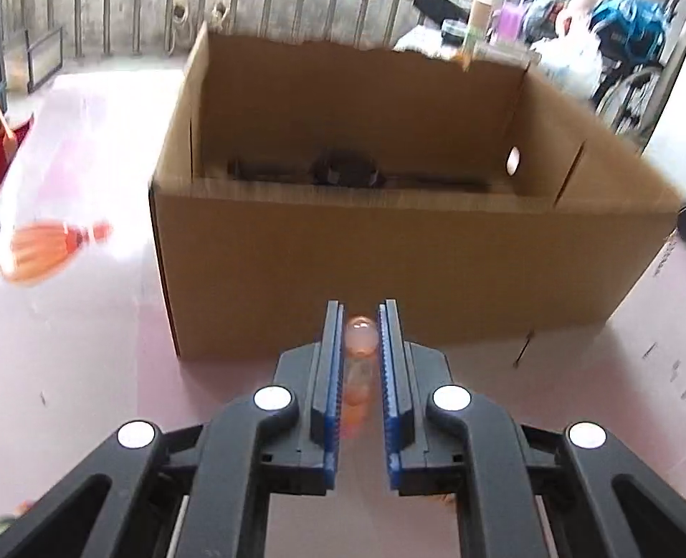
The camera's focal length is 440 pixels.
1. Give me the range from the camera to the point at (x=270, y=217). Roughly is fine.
162mm
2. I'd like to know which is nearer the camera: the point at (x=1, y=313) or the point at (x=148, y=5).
the point at (x=1, y=313)
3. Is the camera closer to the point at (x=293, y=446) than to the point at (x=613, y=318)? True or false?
true
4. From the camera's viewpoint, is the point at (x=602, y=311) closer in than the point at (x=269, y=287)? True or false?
false
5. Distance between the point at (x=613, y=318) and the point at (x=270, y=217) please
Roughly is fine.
278mm
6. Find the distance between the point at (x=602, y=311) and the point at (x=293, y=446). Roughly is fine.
296mm
